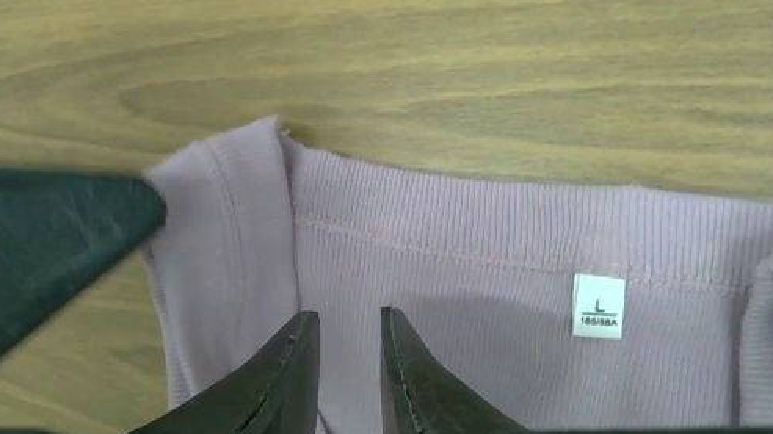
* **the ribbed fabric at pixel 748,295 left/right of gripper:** Right.
